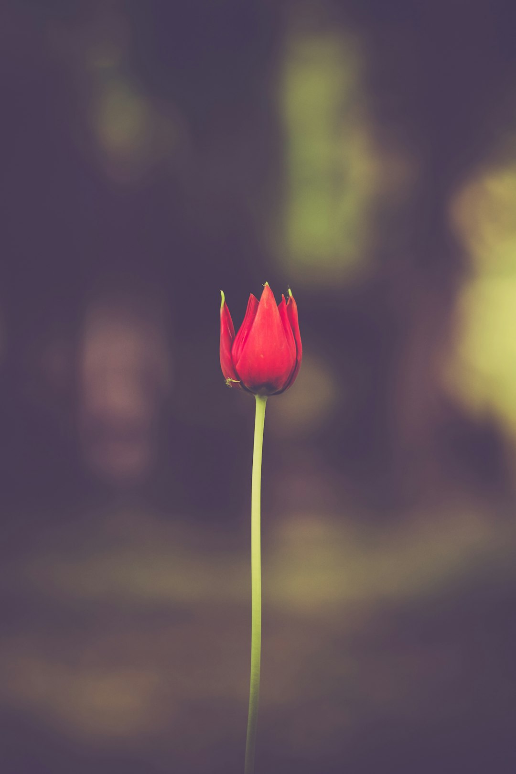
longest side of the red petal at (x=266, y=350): 0.05 m
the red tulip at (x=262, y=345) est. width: 0.04 m
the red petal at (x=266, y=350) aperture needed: 0.03 m
